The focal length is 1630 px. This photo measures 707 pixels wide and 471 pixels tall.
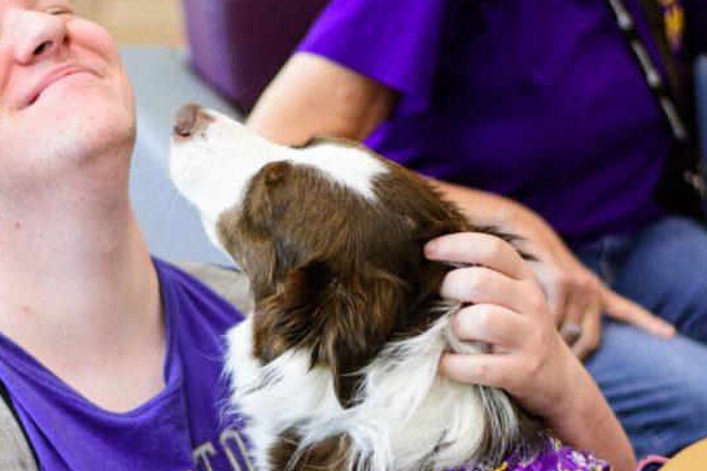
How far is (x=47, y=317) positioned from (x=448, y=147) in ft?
2.93

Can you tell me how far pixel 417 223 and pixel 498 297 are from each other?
4.0 inches

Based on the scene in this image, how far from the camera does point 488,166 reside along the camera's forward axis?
7.42 ft

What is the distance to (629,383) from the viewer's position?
2.13 meters

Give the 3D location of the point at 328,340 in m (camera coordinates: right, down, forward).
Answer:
(-0.02, 0.09, 1.39)

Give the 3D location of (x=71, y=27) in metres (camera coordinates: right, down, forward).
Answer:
(-0.27, -0.20, 1.54)

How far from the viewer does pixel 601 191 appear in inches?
93.0

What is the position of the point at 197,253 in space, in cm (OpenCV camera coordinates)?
(-20, 2, 212)

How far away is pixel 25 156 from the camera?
1430 mm

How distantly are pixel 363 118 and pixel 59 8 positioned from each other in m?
0.67

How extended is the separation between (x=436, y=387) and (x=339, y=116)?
79cm

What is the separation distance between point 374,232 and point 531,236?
73 centimetres

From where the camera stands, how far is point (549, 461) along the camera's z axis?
1.43m

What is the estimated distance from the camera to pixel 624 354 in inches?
85.0

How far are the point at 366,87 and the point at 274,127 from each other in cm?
15

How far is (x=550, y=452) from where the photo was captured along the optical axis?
56.9 inches

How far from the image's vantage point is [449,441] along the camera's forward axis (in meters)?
1.40

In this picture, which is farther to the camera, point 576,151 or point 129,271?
point 576,151

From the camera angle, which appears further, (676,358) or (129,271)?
(676,358)

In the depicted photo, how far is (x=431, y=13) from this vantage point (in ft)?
7.01

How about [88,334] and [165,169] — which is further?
[165,169]
